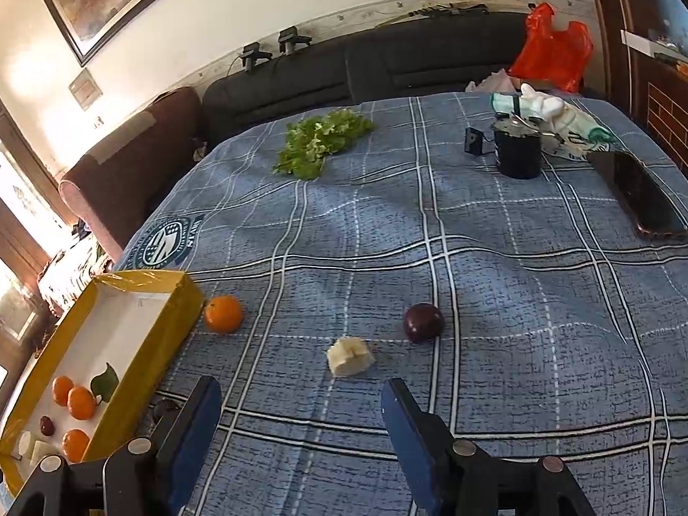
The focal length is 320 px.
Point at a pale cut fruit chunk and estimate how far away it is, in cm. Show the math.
Location: (350, 356)
Endpoints: (328, 366), (367, 346)
Span in pixels = sqrt((367 - 328)^2 + (366 - 346)^2) = 44 px
Physical span: about 2.9 cm
Depth = focal length * physical span / span in pixels = 320 * 2.9 / 44 = 21.1 cm
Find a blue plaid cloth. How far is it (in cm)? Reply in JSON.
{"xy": [542, 409], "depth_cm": 14.6}
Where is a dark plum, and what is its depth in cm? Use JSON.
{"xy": [424, 322], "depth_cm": 20.3}
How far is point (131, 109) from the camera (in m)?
1.766
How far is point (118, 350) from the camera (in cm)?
33.8
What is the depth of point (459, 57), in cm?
91.1
